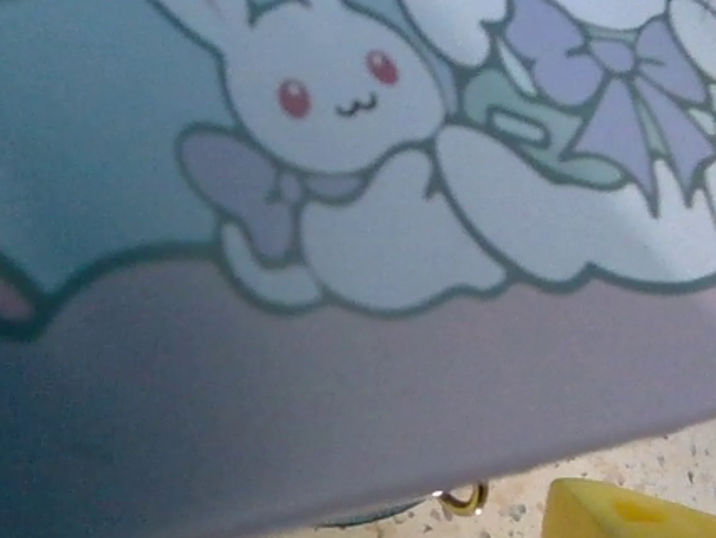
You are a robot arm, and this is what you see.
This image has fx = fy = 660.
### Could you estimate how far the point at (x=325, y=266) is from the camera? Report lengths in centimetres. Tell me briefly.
Close to 3.4 cm.

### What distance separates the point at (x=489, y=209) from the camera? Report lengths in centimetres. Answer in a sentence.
The camera is 4.0 cm from the point at (x=489, y=209).

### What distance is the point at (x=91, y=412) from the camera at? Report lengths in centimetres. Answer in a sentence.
Its depth is about 2.8 cm.

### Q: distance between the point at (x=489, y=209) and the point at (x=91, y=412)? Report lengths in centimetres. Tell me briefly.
About 2.5 cm, straight-line.

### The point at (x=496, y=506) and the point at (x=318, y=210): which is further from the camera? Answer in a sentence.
The point at (x=496, y=506) lies farther out.

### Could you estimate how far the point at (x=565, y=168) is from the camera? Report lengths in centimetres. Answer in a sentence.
I'd say 4.5 cm.

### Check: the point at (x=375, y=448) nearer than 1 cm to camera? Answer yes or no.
no

